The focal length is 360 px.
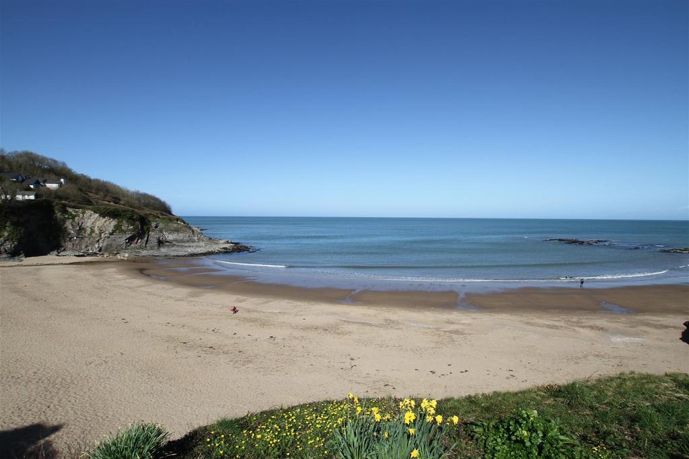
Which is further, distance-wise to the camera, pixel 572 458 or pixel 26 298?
pixel 26 298

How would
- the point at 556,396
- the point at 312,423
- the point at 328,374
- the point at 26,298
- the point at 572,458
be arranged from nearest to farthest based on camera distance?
the point at 572,458 < the point at 312,423 < the point at 556,396 < the point at 328,374 < the point at 26,298

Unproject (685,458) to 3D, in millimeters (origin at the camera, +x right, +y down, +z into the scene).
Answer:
(5284, 3550, 5547)

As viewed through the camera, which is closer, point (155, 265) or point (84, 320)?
point (84, 320)

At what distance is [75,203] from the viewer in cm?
4541

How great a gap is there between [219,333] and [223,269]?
22.0m

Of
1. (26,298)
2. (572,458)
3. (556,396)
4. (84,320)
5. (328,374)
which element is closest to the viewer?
(572,458)

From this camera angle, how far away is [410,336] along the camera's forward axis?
1447cm

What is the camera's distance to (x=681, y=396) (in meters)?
8.07

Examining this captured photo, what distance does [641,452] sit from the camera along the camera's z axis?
229 inches

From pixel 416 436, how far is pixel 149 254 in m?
45.7

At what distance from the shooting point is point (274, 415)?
7602 millimetres

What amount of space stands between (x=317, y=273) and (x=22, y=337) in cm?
2224

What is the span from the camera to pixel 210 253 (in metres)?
47.4

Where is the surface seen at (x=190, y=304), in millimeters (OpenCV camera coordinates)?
(-8555, 4137, 19859)

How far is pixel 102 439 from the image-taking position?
724cm

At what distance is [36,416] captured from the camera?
326 inches

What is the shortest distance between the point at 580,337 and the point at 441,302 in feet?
25.7

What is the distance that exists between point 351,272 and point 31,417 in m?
27.2

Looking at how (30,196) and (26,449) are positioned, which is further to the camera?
(30,196)

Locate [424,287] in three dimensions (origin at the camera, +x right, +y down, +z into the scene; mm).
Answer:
(5849, 4294, 26297)

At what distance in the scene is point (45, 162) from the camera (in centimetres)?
6538

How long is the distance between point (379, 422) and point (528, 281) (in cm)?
2693
